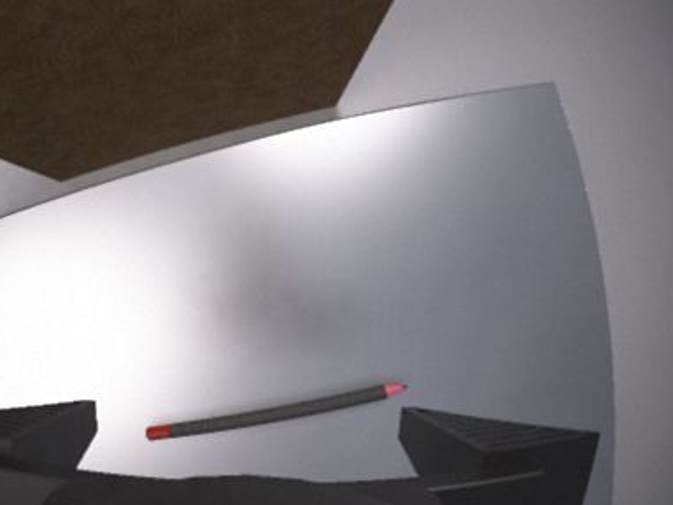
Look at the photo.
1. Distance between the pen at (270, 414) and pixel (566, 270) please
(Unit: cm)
19.9cm
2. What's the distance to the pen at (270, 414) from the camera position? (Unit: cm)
22.8cm
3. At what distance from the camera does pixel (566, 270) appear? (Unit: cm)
26.9cm
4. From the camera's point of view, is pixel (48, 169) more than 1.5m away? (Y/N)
N
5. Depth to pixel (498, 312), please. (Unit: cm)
25.9cm
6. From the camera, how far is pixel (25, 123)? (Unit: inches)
18.3in
